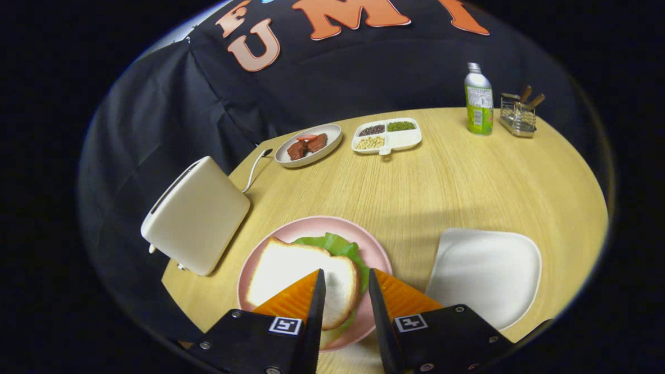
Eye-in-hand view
the spot at pixel (198, 255) distance to camera: 24 cm
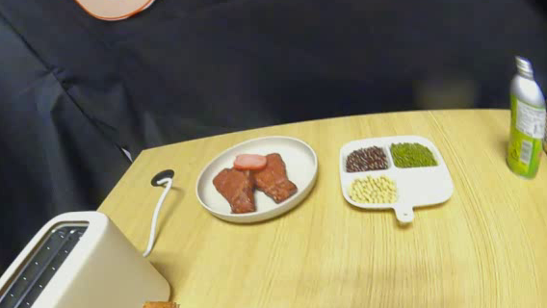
the spot at pixel (16, 234) distance to camera: 67 cm
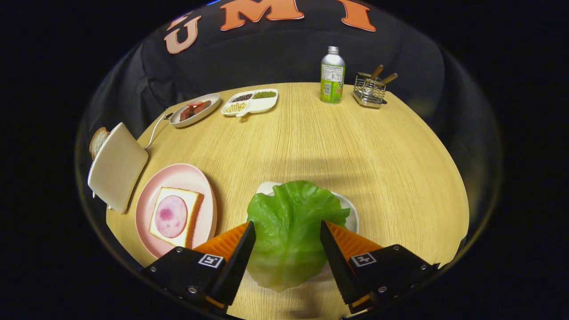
the spot at pixel (327, 166) distance to camera: 23 cm
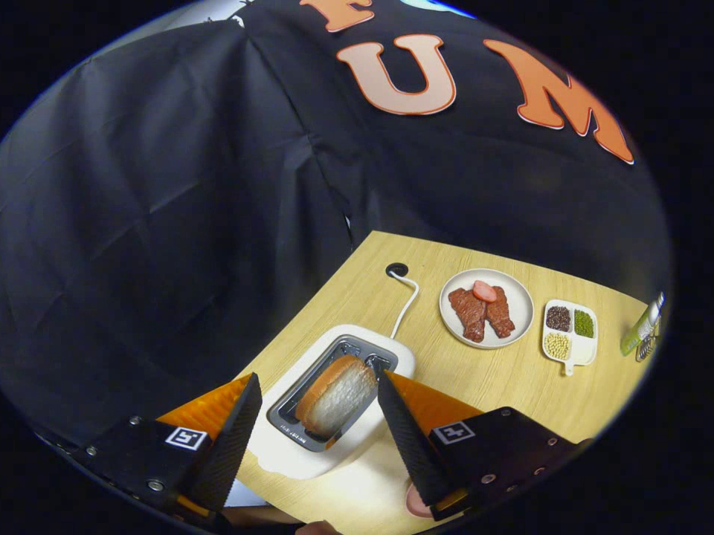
the spot at pixel (439, 147) distance to camera: 58 cm
